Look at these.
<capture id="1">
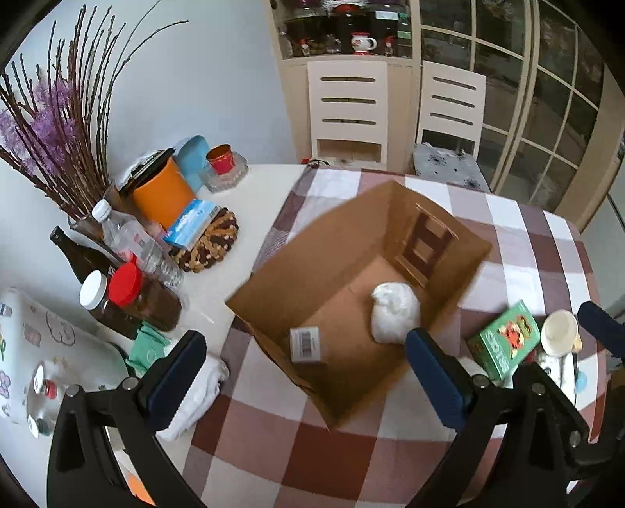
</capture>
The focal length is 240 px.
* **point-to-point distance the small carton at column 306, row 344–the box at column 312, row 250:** 10.0 cm
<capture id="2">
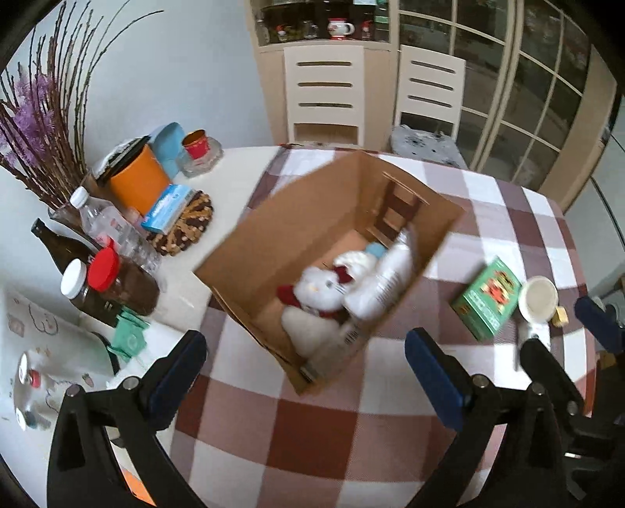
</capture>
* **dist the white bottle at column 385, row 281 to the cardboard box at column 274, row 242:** 12.7 cm
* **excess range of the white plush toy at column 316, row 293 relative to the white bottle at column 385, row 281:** 3.9 cm
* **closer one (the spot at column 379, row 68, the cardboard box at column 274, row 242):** the cardboard box at column 274, row 242
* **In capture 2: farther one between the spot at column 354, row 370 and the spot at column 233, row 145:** the spot at column 233, row 145
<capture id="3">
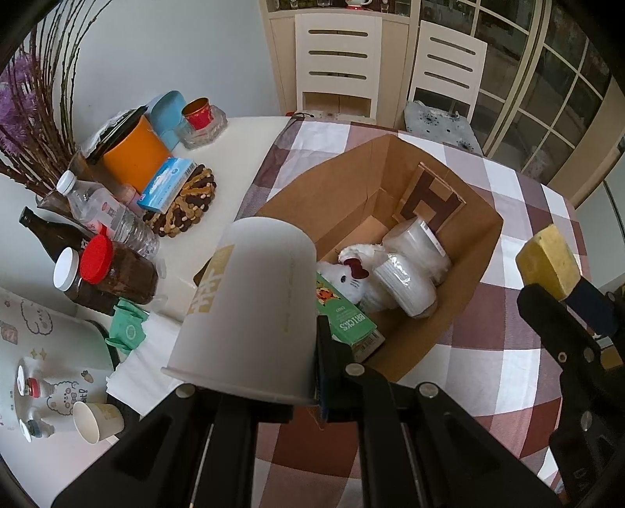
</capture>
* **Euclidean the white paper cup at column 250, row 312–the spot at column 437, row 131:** 115.8 cm
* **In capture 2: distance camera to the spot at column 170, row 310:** 36.4 cm
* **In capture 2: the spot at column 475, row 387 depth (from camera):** 6.0 cm
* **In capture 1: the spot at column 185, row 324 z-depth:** 37.8 cm
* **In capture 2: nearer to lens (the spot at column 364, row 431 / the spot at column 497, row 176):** the spot at column 364, row 431
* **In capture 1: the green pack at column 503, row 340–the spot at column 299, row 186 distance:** 49.3 cm
